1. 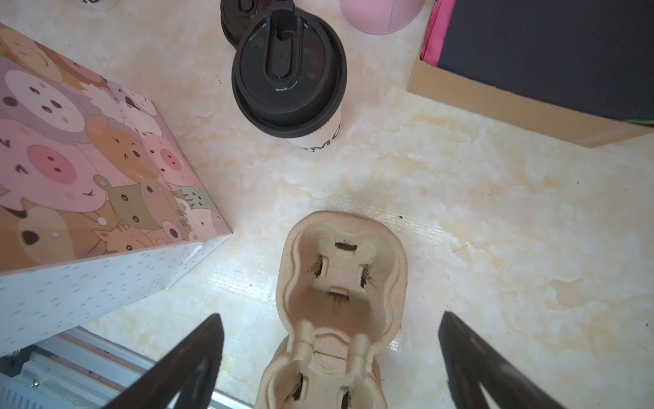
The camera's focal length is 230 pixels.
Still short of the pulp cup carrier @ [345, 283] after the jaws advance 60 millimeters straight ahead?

yes

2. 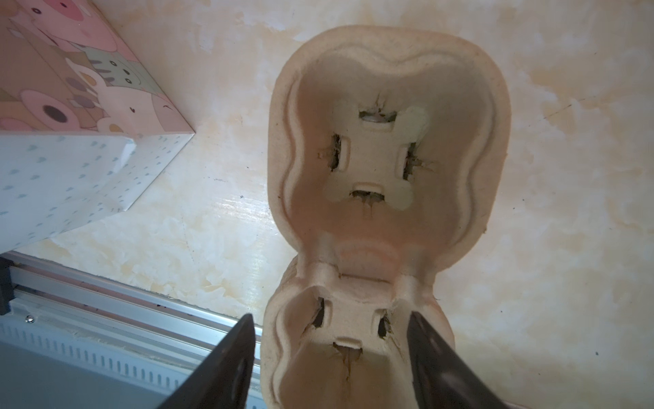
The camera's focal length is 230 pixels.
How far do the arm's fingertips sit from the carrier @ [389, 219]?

66 millimeters

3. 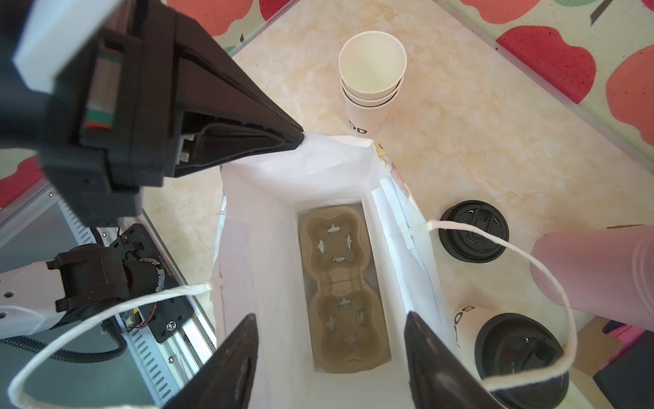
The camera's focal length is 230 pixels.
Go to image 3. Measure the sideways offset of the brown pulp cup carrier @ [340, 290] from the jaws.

right: 17 millimeters

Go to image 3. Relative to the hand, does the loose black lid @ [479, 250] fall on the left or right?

right

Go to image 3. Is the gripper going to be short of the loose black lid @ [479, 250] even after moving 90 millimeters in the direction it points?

yes

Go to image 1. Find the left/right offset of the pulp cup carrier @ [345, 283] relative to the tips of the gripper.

right: 17 millimeters

